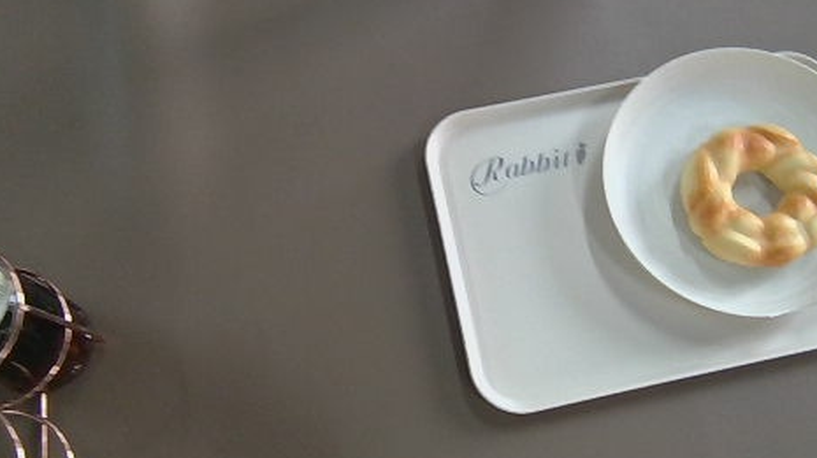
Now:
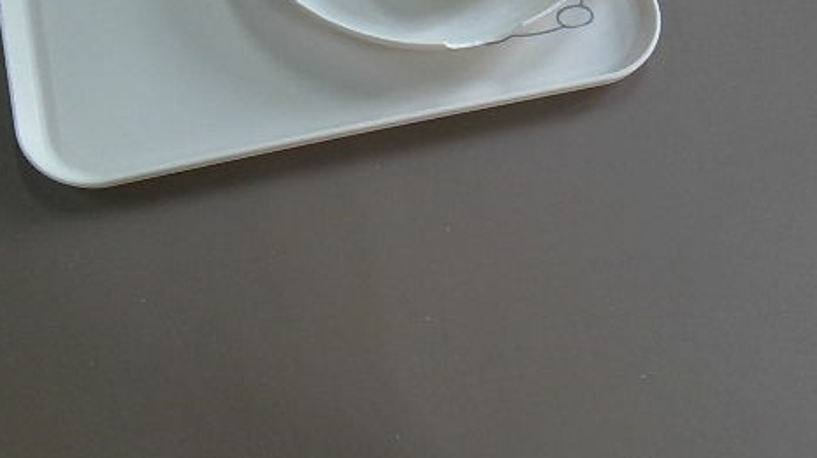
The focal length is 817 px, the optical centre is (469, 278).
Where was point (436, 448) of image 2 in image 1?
out of view
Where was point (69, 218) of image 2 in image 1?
[502, 432]
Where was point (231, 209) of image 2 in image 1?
[612, 427]
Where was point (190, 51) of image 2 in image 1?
[576, 310]
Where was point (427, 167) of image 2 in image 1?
[747, 398]
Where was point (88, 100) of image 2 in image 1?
[510, 346]
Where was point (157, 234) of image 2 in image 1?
[563, 445]
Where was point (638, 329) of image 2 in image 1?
out of view
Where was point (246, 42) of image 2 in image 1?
[614, 303]
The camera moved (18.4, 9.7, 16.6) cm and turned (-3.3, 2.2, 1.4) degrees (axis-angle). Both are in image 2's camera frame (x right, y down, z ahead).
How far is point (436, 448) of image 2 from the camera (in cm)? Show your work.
Match in image 1: out of view, so can't triangulate
Depth by eye ≈ 35.9 cm
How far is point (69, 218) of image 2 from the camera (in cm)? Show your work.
Match in image 1: (502, 432)
Lens distortion: small
Corrected for the turn = (502, 432) rotated by (3.3, -2.2, -1.4) degrees = (474, 383)
Disparity in x = 474 − 69 = 405 px
Pixels from centre = 474 − 469 = 5 px
Depth = (focal length × move right − pixels from centre × move ahead) / disparity = (817 × 18.4 − 5 × 16.6) / 405 = (15032.8 − 83) / 405 = 14949.8 / 405 = 36.9 cm
